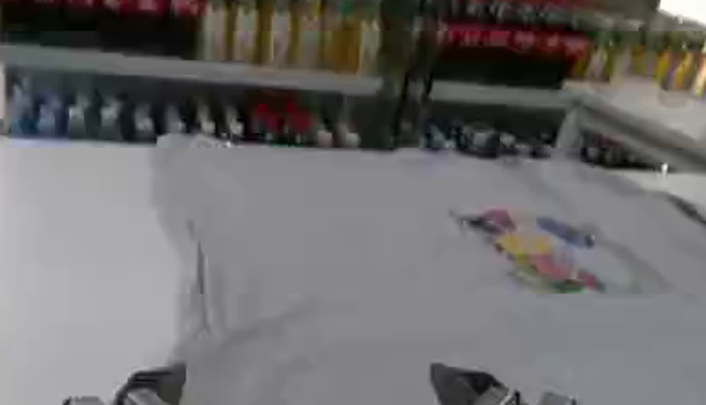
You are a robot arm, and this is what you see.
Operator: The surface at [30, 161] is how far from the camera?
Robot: about 20.6 inches
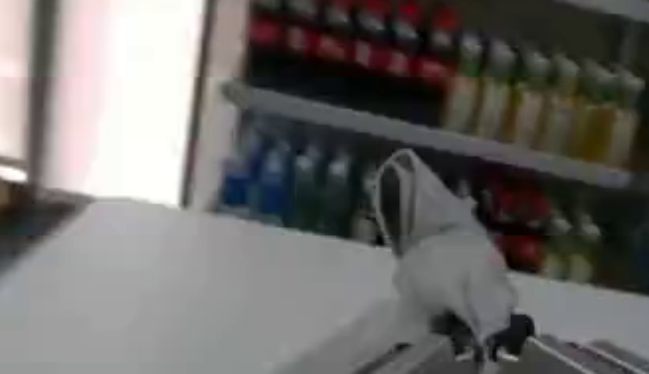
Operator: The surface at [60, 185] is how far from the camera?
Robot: about 86.6 inches
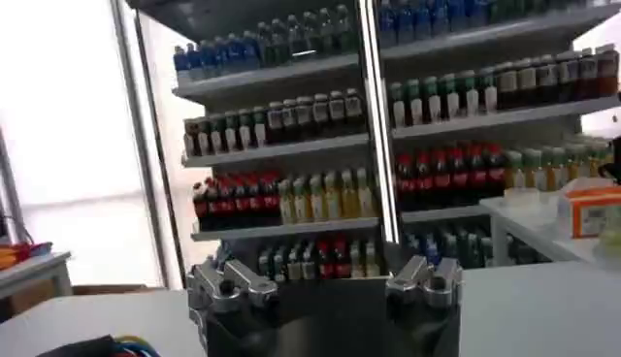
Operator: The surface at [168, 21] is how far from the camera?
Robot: about 60.0 inches
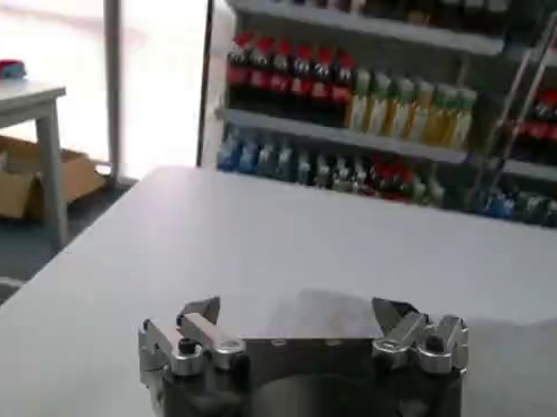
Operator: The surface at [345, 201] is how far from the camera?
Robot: about 22.4 inches
